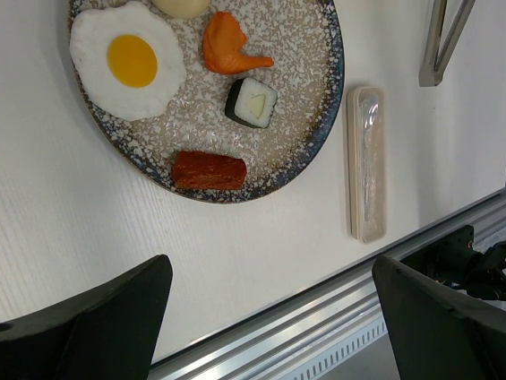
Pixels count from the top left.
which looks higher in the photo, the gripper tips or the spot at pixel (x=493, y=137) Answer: The spot at pixel (x=493, y=137).
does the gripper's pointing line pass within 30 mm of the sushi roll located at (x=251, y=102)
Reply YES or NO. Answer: NO.
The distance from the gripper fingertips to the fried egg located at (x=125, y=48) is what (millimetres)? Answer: 230
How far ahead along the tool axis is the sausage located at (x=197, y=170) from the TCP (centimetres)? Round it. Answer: 16
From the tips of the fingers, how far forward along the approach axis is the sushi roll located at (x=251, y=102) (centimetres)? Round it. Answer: 22
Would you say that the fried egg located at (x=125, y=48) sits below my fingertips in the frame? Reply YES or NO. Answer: NO.
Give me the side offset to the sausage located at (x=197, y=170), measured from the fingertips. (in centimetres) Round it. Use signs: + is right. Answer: -7
